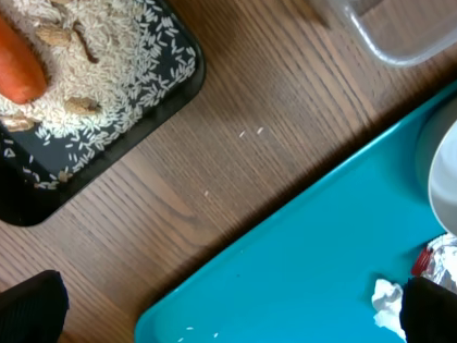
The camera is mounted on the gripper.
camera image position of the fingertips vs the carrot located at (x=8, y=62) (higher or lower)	lower
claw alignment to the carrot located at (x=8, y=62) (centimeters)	left by 14, up by 3
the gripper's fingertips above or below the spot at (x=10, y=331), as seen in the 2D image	above
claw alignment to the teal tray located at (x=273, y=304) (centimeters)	right by 4, down by 18
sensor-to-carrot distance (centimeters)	21
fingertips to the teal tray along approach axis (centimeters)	16
